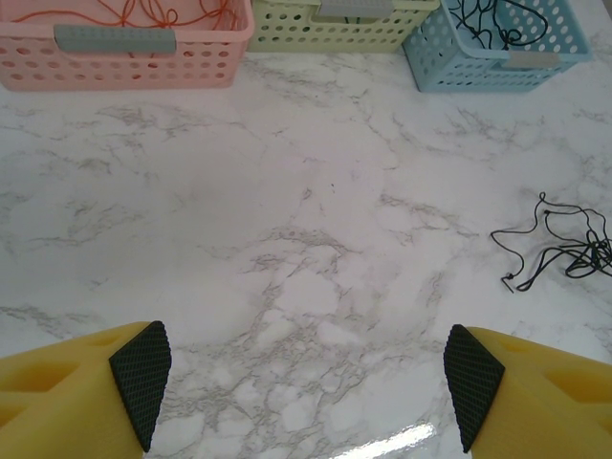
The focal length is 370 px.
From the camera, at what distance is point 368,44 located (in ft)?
1.421

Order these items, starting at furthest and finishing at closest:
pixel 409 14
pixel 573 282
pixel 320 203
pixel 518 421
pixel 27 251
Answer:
pixel 573 282 → pixel 409 14 → pixel 320 203 → pixel 27 251 → pixel 518 421

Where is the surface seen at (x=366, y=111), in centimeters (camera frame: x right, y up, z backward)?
(7.1, 13.3, -42.3)

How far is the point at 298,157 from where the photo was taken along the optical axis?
0.378 metres

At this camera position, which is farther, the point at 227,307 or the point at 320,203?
the point at 320,203

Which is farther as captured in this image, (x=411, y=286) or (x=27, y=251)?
(x=411, y=286)

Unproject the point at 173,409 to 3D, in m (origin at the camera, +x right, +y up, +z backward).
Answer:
(-0.099, -0.137, -0.280)

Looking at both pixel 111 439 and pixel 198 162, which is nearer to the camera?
pixel 111 439

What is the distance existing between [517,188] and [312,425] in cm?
36.7

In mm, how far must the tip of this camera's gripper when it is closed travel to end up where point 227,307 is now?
231

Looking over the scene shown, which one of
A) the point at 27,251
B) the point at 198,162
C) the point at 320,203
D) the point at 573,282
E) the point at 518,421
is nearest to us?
the point at 518,421

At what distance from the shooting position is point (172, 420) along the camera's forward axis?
0.278 meters

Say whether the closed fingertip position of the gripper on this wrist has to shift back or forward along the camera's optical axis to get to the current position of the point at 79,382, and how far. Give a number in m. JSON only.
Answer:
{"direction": "back", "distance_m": 0.031}

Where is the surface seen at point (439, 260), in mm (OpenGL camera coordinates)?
(142, -33, -392)

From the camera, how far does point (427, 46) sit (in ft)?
1.389

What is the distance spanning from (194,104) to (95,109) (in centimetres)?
8.7

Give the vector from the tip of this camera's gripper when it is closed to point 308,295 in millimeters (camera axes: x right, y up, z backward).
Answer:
(3, -31, -243)

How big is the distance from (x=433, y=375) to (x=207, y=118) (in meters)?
0.328

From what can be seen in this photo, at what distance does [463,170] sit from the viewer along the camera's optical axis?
44.0 cm

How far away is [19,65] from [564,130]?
2.075 feet

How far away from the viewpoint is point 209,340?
0.991 feet

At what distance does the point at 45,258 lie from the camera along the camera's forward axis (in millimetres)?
284

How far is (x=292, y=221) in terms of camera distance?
0.355m

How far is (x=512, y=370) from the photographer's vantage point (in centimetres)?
7.0

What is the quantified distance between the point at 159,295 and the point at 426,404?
0.843ft

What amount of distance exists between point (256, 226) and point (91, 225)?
0.447 ft

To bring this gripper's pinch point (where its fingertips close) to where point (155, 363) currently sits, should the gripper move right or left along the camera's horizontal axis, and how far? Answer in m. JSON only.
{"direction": "left", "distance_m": 0.038}
